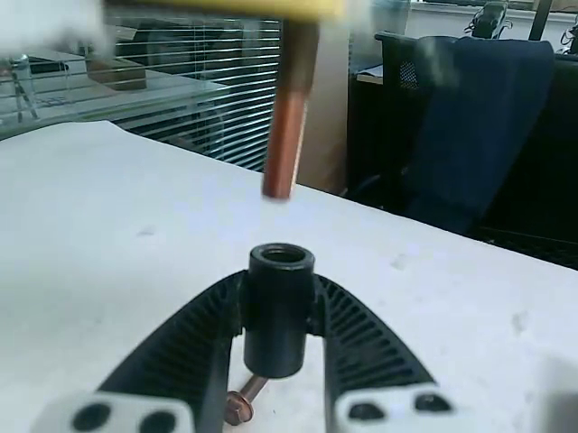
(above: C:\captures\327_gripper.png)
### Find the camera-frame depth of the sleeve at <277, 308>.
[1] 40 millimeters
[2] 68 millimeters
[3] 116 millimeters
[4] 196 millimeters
3

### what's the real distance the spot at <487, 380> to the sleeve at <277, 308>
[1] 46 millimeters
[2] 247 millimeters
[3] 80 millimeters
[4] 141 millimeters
2

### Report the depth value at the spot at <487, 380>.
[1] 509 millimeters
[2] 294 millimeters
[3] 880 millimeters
2

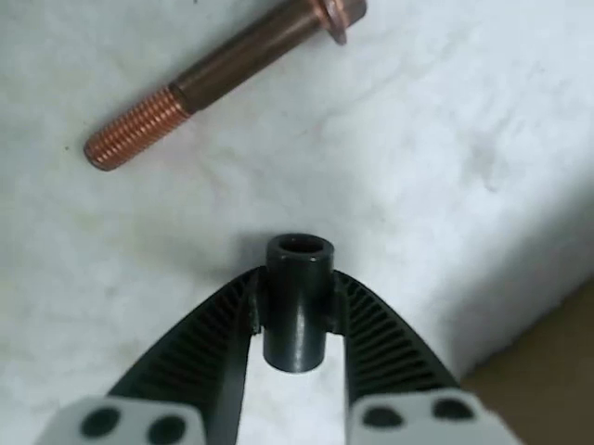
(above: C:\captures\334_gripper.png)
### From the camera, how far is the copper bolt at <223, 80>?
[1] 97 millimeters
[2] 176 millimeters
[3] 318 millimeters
1

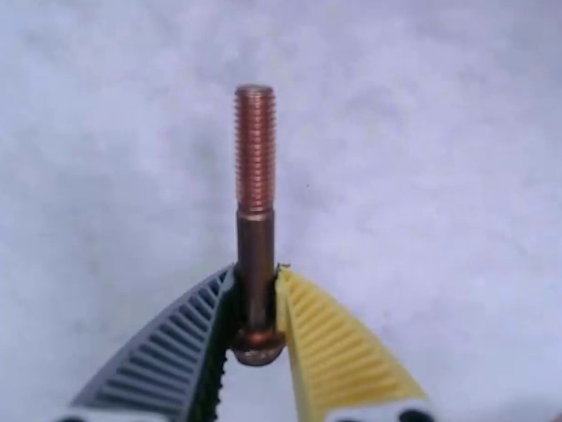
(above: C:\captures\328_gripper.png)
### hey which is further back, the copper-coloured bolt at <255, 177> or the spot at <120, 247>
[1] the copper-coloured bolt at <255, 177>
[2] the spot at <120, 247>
2

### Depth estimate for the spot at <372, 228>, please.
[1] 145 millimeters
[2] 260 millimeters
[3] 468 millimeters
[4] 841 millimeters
1

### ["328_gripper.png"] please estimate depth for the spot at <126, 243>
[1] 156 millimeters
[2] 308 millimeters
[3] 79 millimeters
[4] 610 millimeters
1

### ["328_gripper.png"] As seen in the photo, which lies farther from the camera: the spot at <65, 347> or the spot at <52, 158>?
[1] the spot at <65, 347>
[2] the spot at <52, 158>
1

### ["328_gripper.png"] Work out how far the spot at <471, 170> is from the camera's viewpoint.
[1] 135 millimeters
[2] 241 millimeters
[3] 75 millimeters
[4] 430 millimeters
1

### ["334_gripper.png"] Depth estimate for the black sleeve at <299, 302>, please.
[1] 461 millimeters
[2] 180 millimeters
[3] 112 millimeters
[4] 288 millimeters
3

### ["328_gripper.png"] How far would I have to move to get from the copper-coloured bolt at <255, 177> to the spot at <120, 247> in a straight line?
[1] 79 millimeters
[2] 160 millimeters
1

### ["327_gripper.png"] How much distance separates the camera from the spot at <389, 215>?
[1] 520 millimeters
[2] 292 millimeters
1

